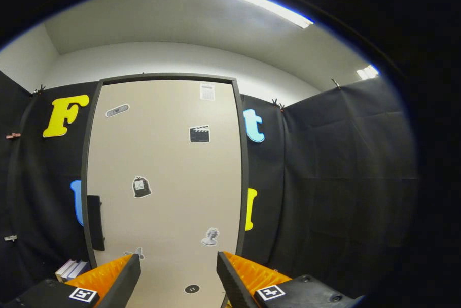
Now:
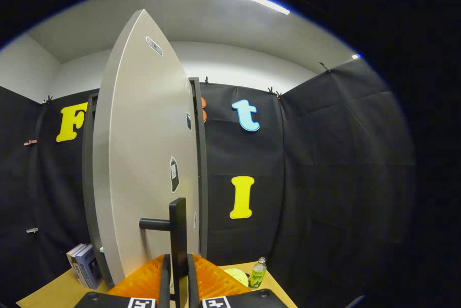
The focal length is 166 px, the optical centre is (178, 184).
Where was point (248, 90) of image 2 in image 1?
[254, 99]
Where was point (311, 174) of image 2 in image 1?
[311, 187]
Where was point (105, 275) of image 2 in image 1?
hidden
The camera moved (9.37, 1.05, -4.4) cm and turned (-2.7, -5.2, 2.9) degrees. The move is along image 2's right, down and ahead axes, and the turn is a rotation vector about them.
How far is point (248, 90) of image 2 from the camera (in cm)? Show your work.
In image 1: (254, 99)
Lens distortion: too large to triangulate
Depth ≈ 92.4 cm
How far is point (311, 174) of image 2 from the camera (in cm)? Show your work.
In image 1: (311, 187)
Lens distortion: too large to triangulate
Depth ≈ 75.2 cm
